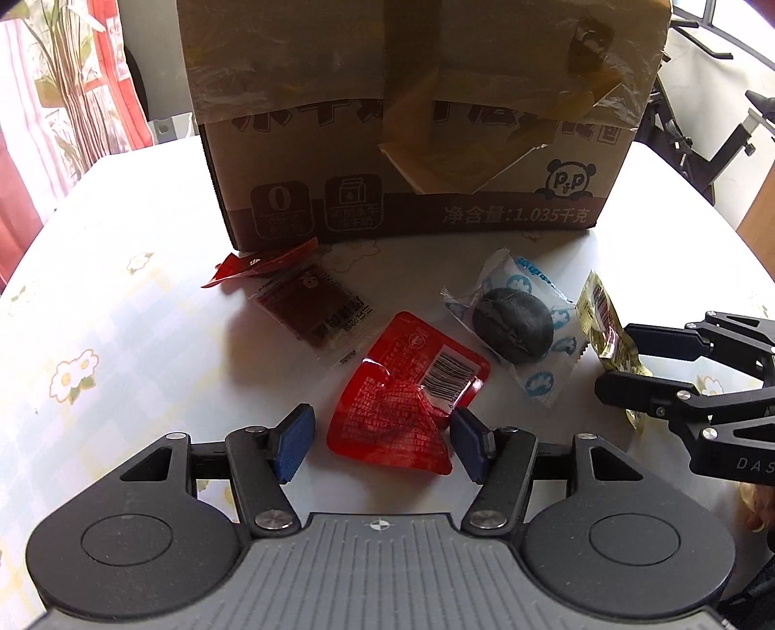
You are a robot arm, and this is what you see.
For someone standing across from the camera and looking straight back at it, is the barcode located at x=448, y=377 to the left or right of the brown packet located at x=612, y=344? Right.
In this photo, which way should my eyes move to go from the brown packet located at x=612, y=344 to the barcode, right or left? Left.
